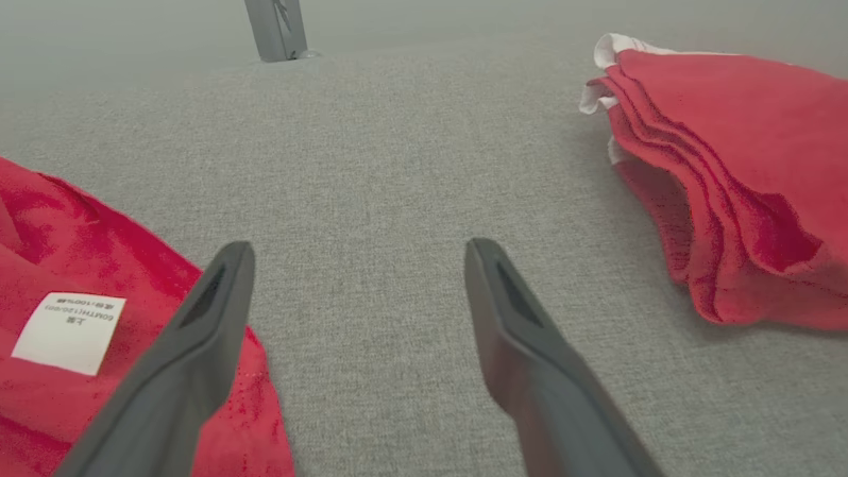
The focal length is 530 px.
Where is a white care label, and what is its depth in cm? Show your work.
Position in the image: (68, 329)
Edges: (30, 318), (110, 337)
Span in the image = √((110 - 30)² + (337 - 318)²) = 82 px
Physical span ≈ 2.6 cm
Distance = focal length × physical span / span in the image = 530 × 2.6 / 82 = 16.8 cm
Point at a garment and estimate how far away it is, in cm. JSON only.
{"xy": [843, 226], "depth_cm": 17.9}
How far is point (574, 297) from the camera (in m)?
0.207
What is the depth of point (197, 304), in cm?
8.8
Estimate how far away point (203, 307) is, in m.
0.088
